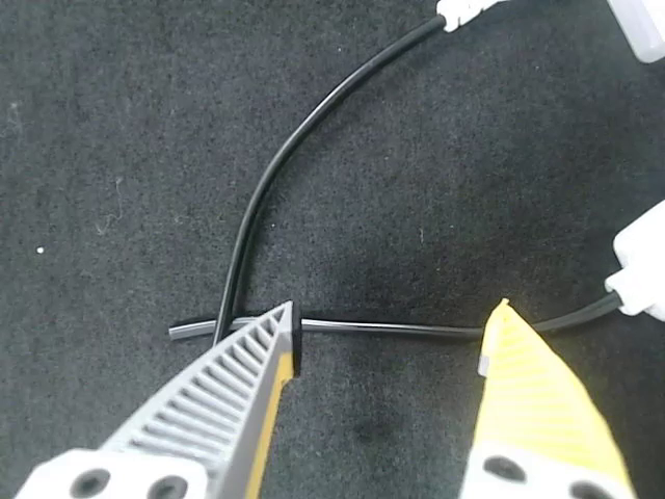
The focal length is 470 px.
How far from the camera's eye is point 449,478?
0.146 metres

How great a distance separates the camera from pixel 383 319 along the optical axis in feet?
0.485

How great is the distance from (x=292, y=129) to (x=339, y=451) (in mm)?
103

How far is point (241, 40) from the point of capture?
0.152 metres

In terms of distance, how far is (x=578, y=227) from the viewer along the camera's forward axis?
0.141 m

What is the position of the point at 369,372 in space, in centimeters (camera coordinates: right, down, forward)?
(1.5, 4.0, 14.8)

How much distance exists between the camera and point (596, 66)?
13.9 centimetres

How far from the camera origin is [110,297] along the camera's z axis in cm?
15.8

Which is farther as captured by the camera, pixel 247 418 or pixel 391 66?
pixel 391 66

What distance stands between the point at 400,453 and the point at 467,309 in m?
0.050

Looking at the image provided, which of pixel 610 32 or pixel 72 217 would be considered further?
pixel 72 217

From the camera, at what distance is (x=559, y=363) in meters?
0.103

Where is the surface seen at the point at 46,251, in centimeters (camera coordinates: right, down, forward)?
(-9.3, 0.2, 16.1)

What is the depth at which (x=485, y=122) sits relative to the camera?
143 millimetres

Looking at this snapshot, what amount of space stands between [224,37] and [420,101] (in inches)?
2.59
